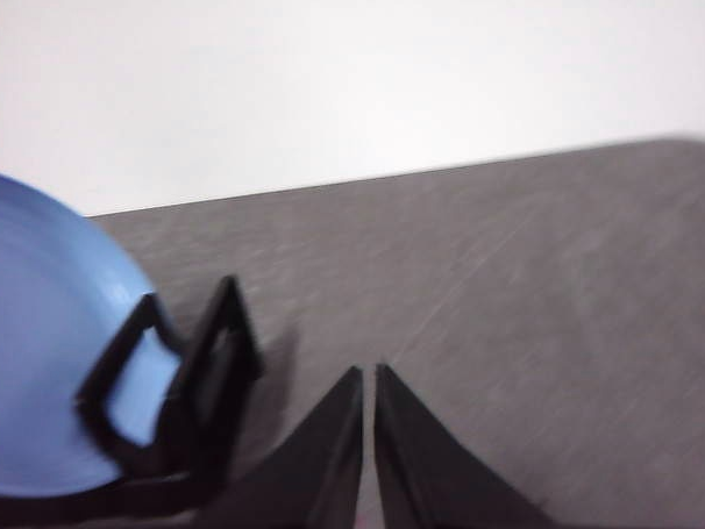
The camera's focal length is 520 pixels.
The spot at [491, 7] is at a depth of 61.9 centimetres.
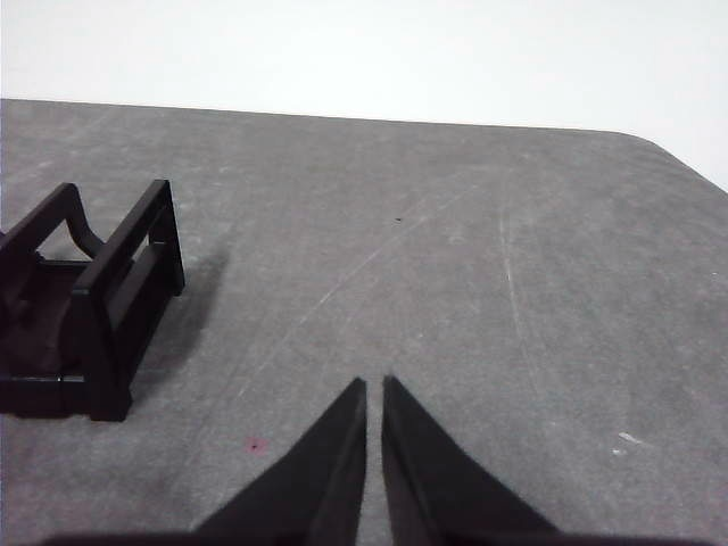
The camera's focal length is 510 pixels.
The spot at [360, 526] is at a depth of 21.8 centimetres.
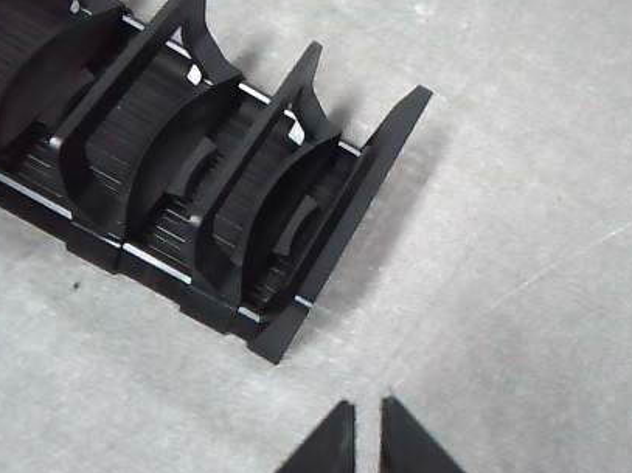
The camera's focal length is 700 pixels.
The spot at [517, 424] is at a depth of 33.1 centimetres.
